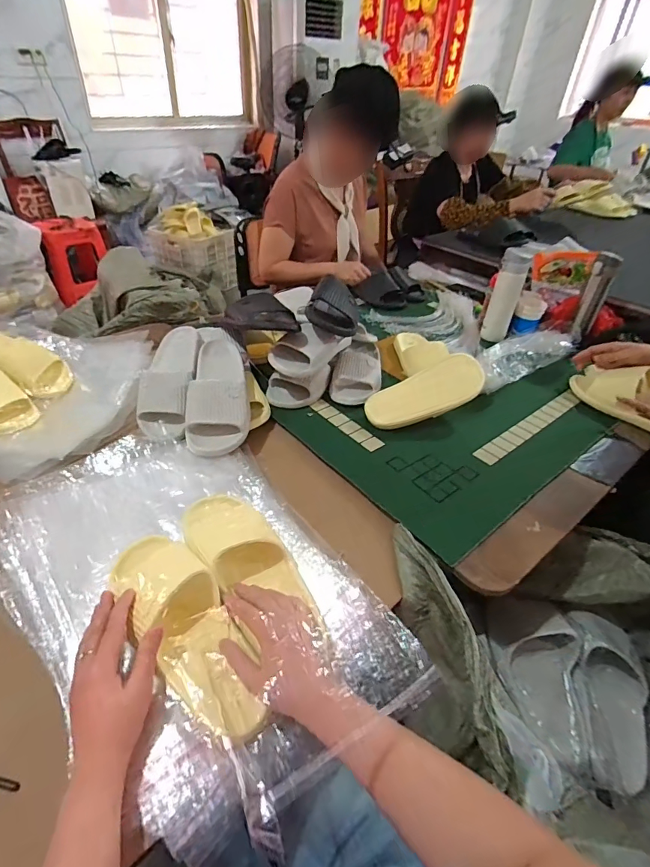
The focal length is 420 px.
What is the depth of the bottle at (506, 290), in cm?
110.1
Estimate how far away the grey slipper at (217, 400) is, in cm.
77.5
